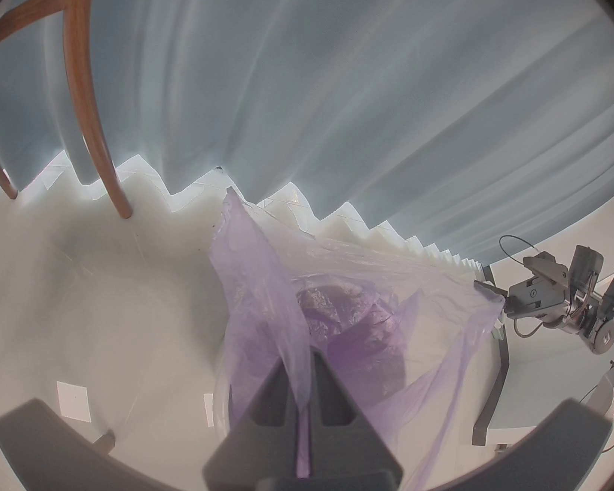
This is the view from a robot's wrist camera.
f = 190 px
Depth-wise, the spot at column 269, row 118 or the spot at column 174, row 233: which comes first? spot at column 269, row 118
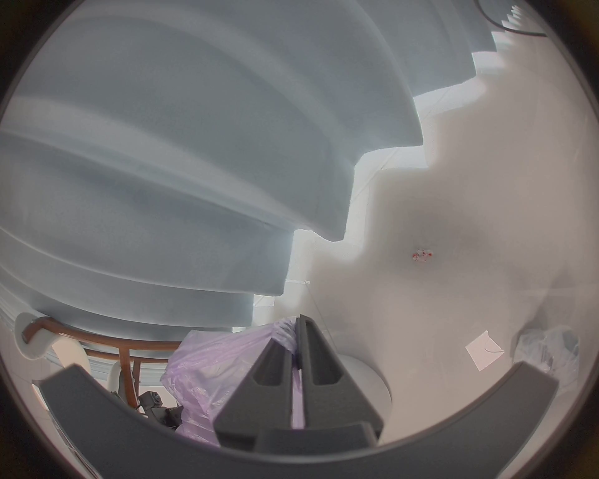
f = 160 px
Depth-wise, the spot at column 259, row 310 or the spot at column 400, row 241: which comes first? spot at column 400, row 241
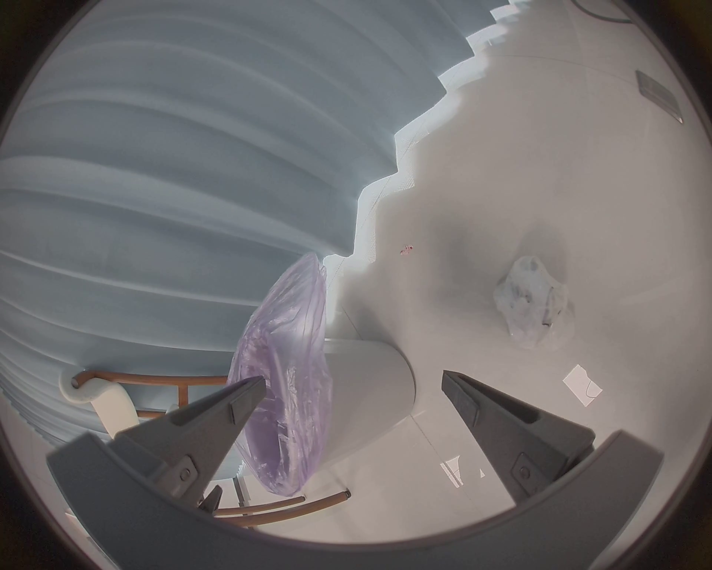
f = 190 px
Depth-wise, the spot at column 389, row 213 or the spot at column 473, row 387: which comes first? spot at column 473, row 387
